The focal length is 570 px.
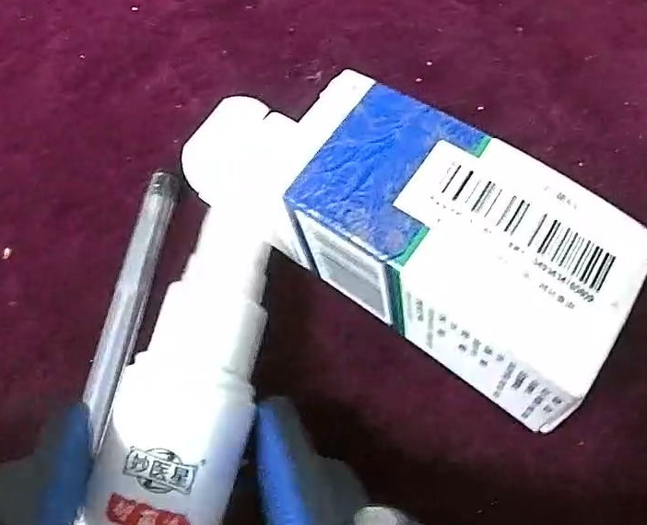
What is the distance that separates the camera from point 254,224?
132 mm

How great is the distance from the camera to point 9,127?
0.624 feet

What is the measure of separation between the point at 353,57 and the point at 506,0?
5.5cm

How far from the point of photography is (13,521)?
70mm

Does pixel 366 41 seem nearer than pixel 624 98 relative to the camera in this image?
No

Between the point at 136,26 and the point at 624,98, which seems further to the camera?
the point at 136,26

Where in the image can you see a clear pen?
[128,294]

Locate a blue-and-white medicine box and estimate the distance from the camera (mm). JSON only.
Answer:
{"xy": [464, 257], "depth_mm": 99}

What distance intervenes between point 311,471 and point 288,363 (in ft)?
0.13

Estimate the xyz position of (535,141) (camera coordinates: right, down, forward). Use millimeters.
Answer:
(58, -31, 142)

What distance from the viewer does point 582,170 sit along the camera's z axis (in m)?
0.14

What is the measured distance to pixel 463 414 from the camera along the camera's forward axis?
4.74 inches

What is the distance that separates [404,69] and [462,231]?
3.05 inches

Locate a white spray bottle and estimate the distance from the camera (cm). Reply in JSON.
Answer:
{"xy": [165, 478], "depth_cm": 9.9}

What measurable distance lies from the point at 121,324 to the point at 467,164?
93 millimetres

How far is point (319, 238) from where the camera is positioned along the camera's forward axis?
4.55 inches

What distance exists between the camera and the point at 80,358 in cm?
14.4

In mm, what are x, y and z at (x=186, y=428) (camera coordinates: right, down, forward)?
(-25, 32, 104)

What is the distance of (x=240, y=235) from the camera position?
0.13m

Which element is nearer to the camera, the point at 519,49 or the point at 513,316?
the point at 513,316
